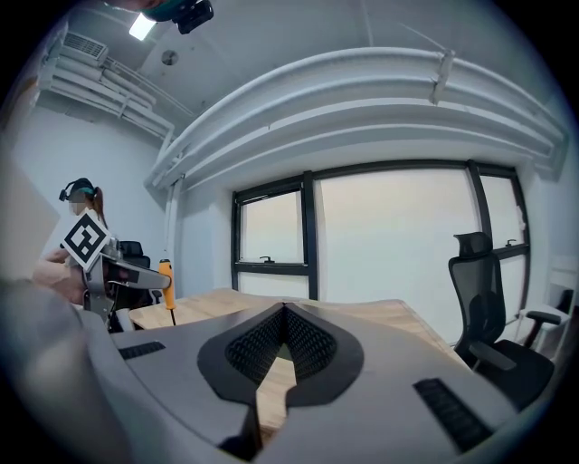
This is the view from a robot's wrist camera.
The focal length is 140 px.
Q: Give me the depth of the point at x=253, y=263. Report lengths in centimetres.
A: 135.2 centimetres.
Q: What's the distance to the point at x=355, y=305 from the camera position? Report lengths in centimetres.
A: 64.4 centimetres.
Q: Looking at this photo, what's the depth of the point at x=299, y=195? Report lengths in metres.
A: 1.260 metres.
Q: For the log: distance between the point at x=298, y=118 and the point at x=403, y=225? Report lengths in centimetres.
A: 116.3 centimetres.
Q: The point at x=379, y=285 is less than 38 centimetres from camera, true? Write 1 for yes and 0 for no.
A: 0
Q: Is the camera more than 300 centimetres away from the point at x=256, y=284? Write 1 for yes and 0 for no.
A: 0
